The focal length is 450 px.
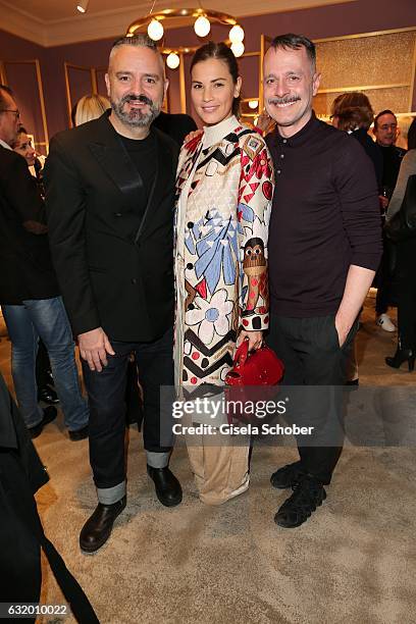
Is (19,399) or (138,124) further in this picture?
(19,399)

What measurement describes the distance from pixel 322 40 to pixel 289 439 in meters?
5.69

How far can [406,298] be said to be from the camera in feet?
10.4

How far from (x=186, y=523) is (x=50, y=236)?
1.29m

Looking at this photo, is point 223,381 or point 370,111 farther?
point 370,111

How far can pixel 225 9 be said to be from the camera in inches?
256

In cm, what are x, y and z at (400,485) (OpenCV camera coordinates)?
(90, 82, 211)

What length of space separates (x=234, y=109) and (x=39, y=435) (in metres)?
2.07

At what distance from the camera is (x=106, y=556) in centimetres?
173

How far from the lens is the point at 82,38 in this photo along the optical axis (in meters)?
7.44

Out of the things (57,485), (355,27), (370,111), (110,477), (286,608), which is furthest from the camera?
(355,27)

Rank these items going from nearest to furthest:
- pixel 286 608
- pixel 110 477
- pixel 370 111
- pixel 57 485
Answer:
pixel 286 608 → pixel 110 477 → pixel 57 485 → pixel 370 111

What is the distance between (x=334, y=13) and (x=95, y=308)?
246 inches

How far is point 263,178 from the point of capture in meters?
1.55

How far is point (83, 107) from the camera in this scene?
225 cm

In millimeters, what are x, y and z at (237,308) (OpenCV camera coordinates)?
(109, -13, 1688)

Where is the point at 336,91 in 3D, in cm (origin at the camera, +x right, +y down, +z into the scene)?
(176, -302, 613)

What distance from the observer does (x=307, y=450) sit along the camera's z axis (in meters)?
1.94

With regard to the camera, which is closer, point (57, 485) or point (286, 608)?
point (286, 608)

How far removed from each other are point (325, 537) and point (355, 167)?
4.67 ft

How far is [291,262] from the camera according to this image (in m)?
1.70

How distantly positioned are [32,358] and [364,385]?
2.17 meters

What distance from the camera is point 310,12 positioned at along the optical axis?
20.0 ft
